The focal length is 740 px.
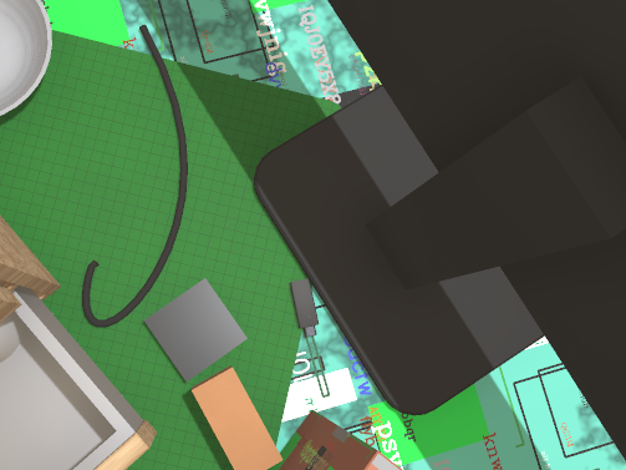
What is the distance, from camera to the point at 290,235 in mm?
531

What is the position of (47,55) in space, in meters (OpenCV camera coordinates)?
(-0.185, -0.125, 0.507)

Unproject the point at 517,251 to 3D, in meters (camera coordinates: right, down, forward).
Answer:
(0.093, 0.008, 0.346)

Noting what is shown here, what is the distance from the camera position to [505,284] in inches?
21.64

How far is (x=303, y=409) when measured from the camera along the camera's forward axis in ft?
1.729

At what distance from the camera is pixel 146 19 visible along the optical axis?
21.67 inches

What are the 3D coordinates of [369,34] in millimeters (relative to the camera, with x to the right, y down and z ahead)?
(31, -113, 424)

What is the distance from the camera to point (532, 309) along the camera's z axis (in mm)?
435

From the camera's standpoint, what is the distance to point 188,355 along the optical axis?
1.673 feet

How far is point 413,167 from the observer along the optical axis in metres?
0.552

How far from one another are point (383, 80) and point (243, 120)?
0.143 meters

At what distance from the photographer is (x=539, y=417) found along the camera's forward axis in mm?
552

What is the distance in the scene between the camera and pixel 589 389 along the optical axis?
426mm

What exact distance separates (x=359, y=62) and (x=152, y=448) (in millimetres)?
322
